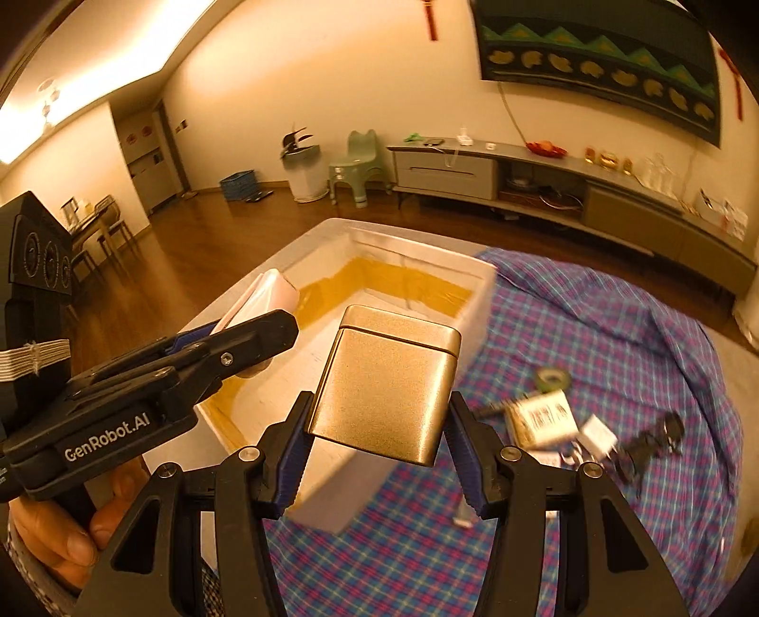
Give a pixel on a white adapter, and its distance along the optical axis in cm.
(598,434), 23.1 centimeters
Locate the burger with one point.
No burger in view
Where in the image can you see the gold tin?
(387,380)
